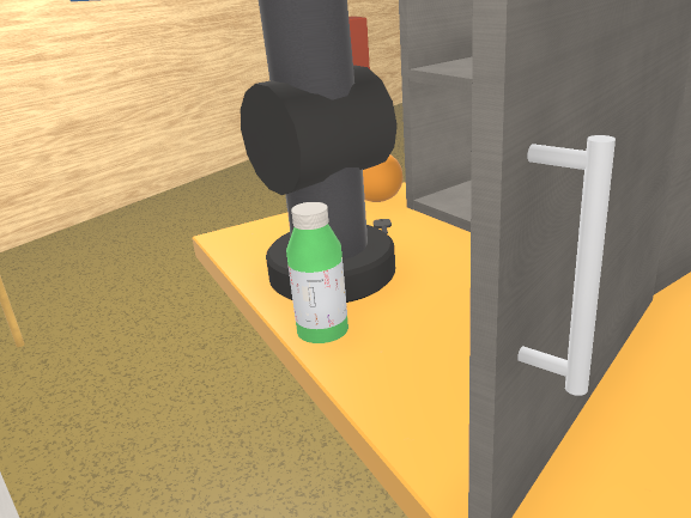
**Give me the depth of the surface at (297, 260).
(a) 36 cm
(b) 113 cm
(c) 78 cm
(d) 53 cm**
(d) 53 cm

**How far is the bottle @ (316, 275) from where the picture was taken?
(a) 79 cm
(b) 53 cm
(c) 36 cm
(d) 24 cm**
(b) 53 cm

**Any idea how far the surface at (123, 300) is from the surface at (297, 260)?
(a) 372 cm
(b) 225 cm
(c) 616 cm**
(b) 225 cm

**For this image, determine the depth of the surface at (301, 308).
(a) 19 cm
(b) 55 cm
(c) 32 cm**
(b) 55 cm

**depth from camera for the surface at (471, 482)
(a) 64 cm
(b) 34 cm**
(b) 34 cm

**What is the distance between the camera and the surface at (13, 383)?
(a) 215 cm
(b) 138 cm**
(a) 215 cm

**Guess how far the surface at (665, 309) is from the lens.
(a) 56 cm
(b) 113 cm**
(a) 56 cm

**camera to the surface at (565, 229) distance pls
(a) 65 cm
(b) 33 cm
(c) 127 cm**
(b) 33 cm

